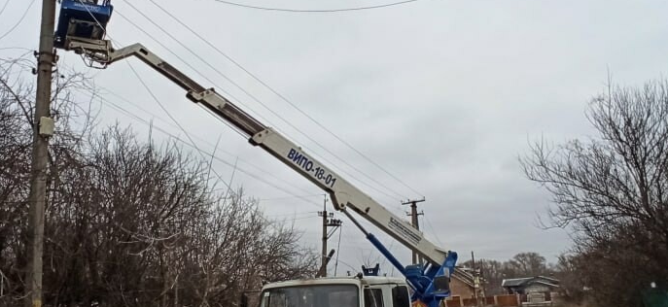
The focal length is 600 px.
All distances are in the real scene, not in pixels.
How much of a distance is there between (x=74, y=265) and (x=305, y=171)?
4.04 meters

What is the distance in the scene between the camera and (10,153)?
25.6ft

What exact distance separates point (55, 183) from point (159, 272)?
2.45m

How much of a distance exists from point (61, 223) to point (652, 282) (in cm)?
1838

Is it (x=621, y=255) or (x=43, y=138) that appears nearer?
(x=43, y=138)

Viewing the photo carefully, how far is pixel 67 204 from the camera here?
9.03 metres

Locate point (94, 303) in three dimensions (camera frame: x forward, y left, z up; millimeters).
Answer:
(9156, 3882, -2430)

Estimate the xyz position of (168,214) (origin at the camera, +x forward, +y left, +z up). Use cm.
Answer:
(1147, 330, -120)

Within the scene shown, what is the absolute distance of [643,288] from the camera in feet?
69.5

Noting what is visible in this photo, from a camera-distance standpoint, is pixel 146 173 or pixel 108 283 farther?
pixel 146 173

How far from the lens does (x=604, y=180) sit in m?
19.6

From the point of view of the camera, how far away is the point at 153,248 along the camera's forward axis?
993 cm

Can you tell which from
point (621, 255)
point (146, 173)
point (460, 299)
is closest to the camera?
point (146, 173)

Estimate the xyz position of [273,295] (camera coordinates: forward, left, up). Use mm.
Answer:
(8118, 854, -1973)

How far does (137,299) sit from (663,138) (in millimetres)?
15871

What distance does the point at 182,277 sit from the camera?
10367mm

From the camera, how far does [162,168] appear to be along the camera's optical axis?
1224 cm

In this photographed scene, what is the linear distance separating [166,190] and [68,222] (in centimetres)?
316

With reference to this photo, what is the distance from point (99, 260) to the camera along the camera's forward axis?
9.19 meters

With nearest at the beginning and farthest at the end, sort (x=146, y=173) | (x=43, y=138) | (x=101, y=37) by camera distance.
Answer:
(x=43, y=138), (x=101, y=37), (x=146, y=173)

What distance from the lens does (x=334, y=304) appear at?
770cm

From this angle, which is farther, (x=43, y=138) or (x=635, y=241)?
(x=635, y=241)

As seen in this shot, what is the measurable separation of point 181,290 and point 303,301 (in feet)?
11.0
